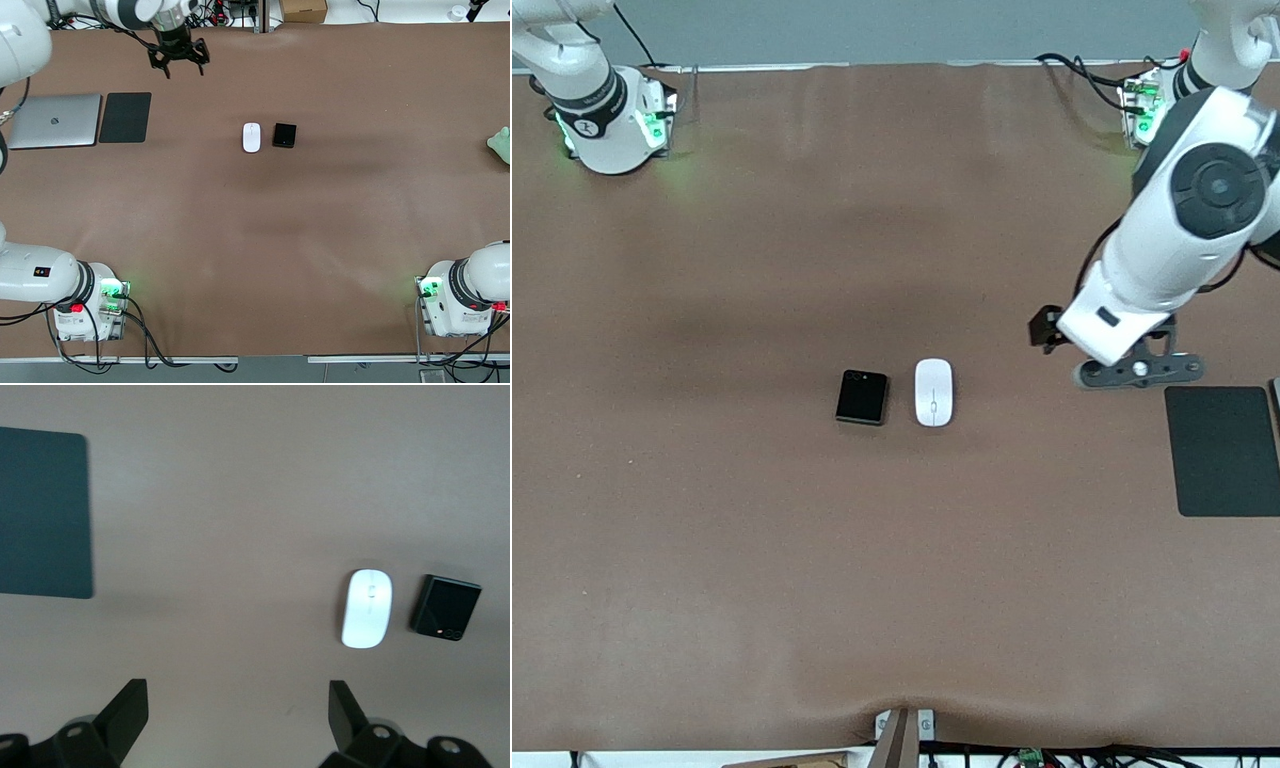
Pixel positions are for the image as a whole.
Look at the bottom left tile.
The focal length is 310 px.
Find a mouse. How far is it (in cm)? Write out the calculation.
Position in the image: (366, 608)
Edges: (361, 648), (373, 569)
Size in the image = sqrt((373 - 361)^2 + (648 - 569)^2) = 80 px
Real size ≈ 11.0 cm
Depth = focal length * real size / size in the image = 310 * 11.0 / 80 = 42.6 cm
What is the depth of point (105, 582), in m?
0.412
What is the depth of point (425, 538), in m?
0.409
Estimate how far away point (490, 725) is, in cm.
47.8
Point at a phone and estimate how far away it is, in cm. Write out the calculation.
Position in the image: (446, 606)
Edges: (436, 636), (454, 579)
Size in the image = sqrt((454 - 436)^2 + (636 - 579)^2) = 60 px
Real size ≈ 8.2 cm
Depth = focal length * real size / size in the image = 310 * 8.2 / 60 = 42.4 cm
